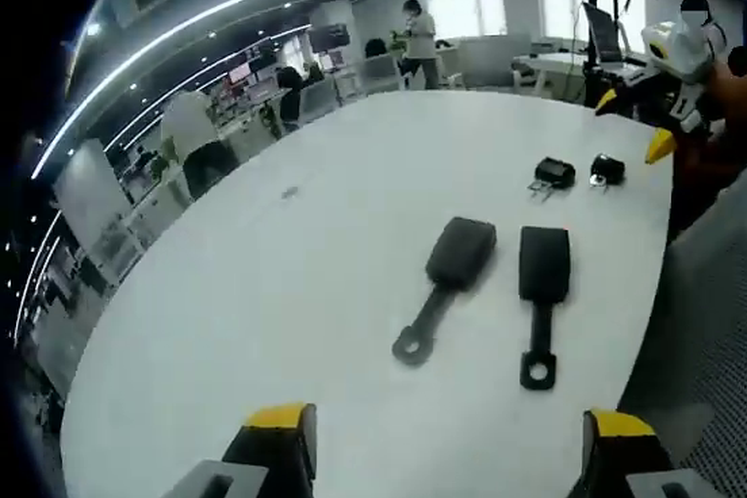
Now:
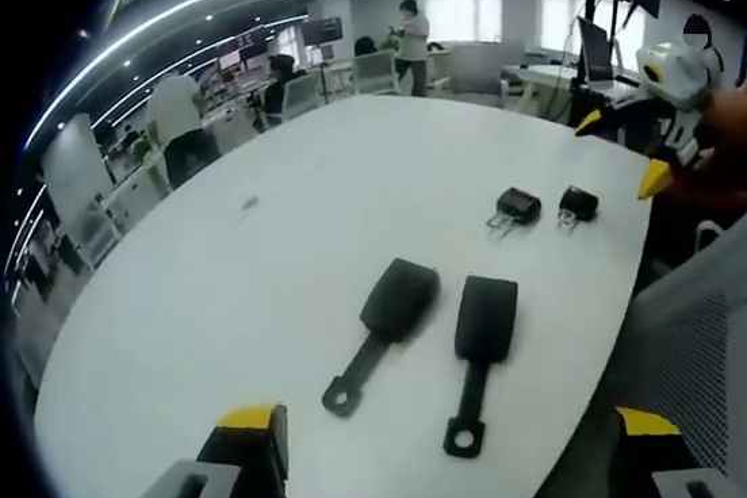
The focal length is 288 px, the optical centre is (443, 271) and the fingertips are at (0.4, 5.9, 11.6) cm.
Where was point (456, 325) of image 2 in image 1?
[518, 270]
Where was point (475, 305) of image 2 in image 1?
[533, 251]
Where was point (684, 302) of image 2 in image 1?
[713, 242]
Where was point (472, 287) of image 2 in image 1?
[529, 236]
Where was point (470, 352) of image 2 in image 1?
[534, 293]
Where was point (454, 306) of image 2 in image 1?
[508, 259]
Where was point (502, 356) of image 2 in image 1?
[563, 296]
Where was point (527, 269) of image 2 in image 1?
[572, 224]
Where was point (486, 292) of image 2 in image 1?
[542, 240]
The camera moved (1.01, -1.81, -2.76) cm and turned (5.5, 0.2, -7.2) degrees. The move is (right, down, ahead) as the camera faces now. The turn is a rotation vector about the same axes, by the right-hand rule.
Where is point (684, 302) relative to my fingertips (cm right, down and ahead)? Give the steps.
In image 1: (713, 242)
Lens distortion: too large to triangulate
Estimated depth ≈ 19.7 cm
Right of the camera ≈ 22.4 cm
Down from the camera ≈ 2.9 cm
Offset = (right, down, depth) - fingertips = (22.4, 2.9, 19.7) - (0.4, 5.9, 11.6) = (22.0, -3.0, 8.1) cm
Between the fingers? no
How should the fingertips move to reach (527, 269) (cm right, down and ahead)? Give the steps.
In image 1: (572, 224)
Lens distortion: too large to triangulate
Estimated depth ≈ 29.9 cm
Right of the camera ≈ 9.0 cm
Down from the camera ≈ -0.2 cm
Offset = (right, down, depth) - fingertips = (9.0, -0.2, 29.9) - (0.4, 5.9, 11.6) = (8.6, -6.1, 18.3) cm
Between the fingers? no
